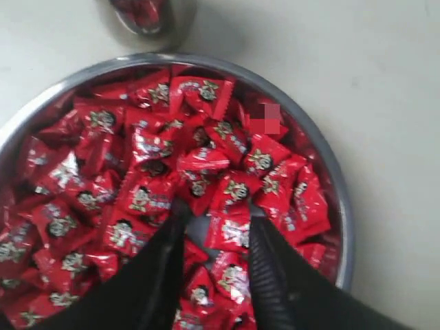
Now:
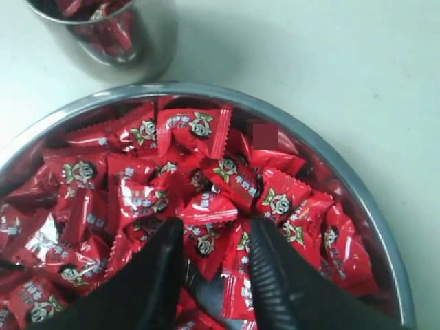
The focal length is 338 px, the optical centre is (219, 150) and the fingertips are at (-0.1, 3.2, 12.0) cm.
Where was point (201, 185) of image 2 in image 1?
[201, 140]
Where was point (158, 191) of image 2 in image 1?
[166, 140]
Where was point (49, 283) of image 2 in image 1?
[66, 206]
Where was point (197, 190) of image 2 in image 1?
[197, 143]
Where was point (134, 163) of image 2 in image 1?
[148, 117]
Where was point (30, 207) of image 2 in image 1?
[57, 143]
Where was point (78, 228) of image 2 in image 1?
[96, 163]
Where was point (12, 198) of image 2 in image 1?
[41, 134]
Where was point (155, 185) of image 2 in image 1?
[163, 136]
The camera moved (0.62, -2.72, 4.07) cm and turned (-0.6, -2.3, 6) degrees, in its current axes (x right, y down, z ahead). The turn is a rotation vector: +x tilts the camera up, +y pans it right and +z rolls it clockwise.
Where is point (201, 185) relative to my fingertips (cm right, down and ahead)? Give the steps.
Same point in image 1: (201, 140)
Lens distortion: small
With the camera's turn undone = (201, 140) rotated by (0.6, 2.3, -6) degrees = (213, 138)
Parallax in y = 138 − 185 = -47 px
Pixels from centre = 138 − 150 = -12 px
Depth = (focal length × move down − pixels from centre × move ahead) / parallax = (338 × (-2.72) − (-12) × 4.07) / (-47) = (-919.36 − (-48.84)) / (-47) = -870.52 / (-47) = 18.5 cm
Right of the camera = (x − centre x) × depth / focal length = (201 − 219) × 18.5 / 338 = -1.0 cm
Down from the camera = (y − centre y) × depth / focal length = (185 − 150) × 18.5 / 338 = 1.9 cm
From the fingertips = (right, down, depth) − fingertips = (-1.0, 1.9, 18.5) − (-0.1, 3.2, 12.0) = (-0.9, -1.3, 6.5) cm
Between the fingers? no
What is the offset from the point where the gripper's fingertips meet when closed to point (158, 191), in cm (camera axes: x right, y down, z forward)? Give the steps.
Same point in image 1: (166, 140)
Lens distortion: small
With the camera's turn undone = (166, 140) rotated by (0.6, 2.3, -6) degrees = (179, 141)
Parallax in y = 141 − 191 = -50 px
Pixels from centre = 141 − 150 = -9 px
Depth = (focal length × move down − pixels from centre × move ahead) / parallax = (338 × (-2.72) − (-9) × 4.07) / (-50) = (-919.36 − (-36.63)) / (-50) = -882.73 / (-50) = 17.7 cm
Right of the camera = (x − centre x) × depth / focal length = (158 − 219) × 17.7 / 338 = -3.2 cm
Down from the camera = (y − centre y) × depth / focal length = (191 − 150) × 17.7 / 338 = 2.1 cm
From the fingertips = (right, down, depth) − fingertips = (-3.2, 2.1, 17.7) − (-0.1, 3.2, 12.0) = (-3.1, -1.1, 5.7) cm
Between the fingers? no
